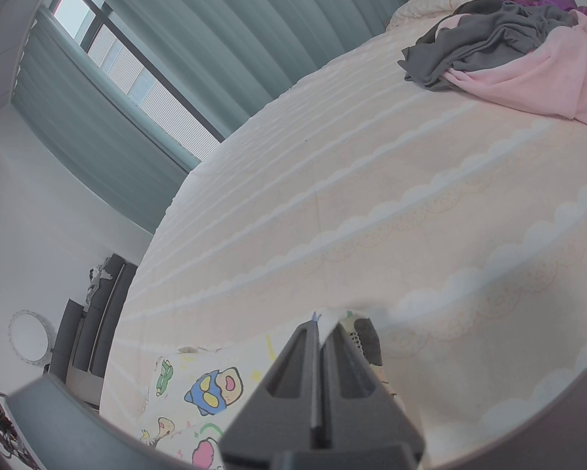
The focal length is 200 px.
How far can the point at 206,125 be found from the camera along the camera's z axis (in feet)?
4.474

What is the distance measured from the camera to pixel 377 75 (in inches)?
12.22

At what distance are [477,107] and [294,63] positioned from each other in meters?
1.299

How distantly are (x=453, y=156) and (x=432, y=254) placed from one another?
9.3 cm

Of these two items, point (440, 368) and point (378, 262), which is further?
point (378, 262)

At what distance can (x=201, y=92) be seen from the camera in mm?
1119

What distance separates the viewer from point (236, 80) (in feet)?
3.492

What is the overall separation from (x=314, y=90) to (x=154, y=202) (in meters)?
2.006

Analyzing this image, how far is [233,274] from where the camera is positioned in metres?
0.233

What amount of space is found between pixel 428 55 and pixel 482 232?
0.800 feet

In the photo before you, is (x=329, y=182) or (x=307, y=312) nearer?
(x=307, y=312)

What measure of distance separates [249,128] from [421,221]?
854 millimetres

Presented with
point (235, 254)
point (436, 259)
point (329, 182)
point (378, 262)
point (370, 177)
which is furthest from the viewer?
point (235, 254)

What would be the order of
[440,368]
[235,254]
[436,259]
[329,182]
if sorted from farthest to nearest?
[235,254] > [329,182] > [436,259] > [440,368]

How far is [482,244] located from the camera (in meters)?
0.086

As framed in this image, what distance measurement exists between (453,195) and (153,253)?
842 millimetres

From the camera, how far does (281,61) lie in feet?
3.190

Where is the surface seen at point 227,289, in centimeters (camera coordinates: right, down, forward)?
(-7.9, 6.5, 22.6)

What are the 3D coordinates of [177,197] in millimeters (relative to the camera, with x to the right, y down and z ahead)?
(-648, -199, 1000)

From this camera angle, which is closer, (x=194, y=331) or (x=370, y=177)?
(x=370, y=177)

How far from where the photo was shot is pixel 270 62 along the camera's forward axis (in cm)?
98.1

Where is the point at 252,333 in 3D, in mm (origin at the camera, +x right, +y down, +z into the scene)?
(-37, 88, 164)

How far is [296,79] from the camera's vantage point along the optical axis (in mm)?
1064
